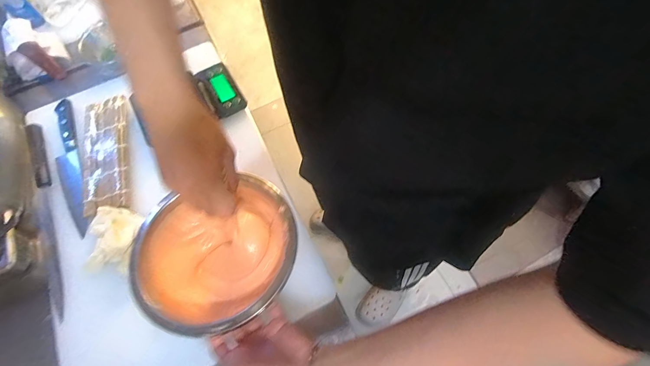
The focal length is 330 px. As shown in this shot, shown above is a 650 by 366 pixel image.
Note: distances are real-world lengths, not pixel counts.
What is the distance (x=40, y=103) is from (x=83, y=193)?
313 millimetres

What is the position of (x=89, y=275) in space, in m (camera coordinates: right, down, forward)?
(-0.385, 0.152, 0.538)

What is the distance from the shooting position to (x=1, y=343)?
2.782 ft

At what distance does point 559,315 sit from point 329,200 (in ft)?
1.07

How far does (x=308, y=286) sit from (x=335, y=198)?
147 millimetres

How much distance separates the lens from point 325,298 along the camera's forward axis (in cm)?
51.8

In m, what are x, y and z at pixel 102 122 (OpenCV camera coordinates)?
(-0.454, -0.123, 0.669)

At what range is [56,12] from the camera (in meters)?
0.84

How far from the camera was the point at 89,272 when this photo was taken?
1.770 feet

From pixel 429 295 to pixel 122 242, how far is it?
1314 mm

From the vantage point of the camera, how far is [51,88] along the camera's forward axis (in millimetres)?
771

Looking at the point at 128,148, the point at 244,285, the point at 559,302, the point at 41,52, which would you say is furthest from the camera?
the point at 41,52

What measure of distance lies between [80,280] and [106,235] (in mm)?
94

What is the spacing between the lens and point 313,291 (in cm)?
52.1

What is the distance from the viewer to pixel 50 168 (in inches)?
25.21

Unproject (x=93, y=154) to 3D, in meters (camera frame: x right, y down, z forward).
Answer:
(-0.448, -0.056, 0.636)

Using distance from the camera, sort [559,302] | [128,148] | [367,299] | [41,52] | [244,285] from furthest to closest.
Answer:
[367,299]
[41,52]
[128,148]
[244,285]
[559,302]

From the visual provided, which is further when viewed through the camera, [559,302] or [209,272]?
[209,272]

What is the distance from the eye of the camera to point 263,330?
40.9 centimetres

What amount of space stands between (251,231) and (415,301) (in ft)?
3.95

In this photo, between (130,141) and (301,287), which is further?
(130,141)

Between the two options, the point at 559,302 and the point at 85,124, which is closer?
the point at 559,302

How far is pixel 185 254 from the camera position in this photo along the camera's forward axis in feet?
1.68
